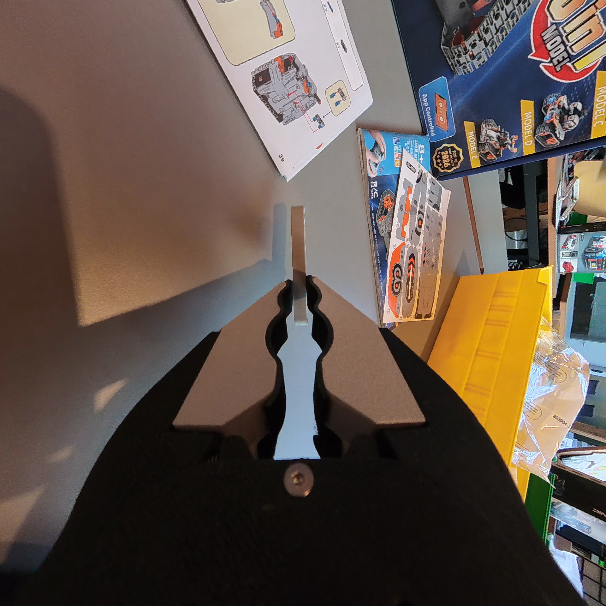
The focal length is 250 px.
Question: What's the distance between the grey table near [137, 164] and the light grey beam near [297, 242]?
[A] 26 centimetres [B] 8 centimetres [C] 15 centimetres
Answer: B

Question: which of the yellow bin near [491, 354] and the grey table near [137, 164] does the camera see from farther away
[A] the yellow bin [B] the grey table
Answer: A

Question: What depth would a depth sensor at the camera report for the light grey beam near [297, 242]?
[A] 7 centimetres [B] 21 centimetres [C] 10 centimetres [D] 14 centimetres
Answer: D

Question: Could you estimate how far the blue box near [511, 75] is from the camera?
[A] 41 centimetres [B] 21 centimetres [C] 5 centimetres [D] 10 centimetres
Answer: B

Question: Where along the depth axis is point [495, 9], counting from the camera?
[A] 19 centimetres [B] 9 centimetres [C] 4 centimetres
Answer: A

